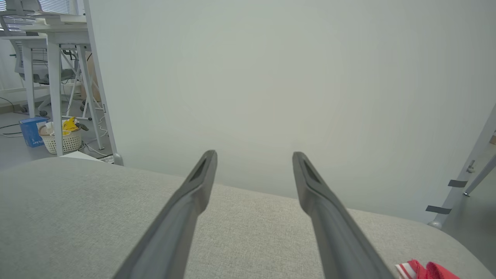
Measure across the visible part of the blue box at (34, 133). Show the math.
Real span ≈ 22.0 cm
Endpoints: (32, 118), (37, 146)
Apparent span = √((37 - 32)² + (146 - 118)²) = 28 px
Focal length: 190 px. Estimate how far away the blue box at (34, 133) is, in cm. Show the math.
Depth = focal length · real span / apparent span = 190 · 22.0 / 28 = 149.3 cm
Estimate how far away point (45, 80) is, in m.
2.156
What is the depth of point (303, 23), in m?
0.466
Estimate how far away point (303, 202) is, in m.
0.085
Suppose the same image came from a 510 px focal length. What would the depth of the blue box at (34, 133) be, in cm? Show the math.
Depth = focal length · real span / apparent span = 510 · 22.0 / 28 = 400.7 cm
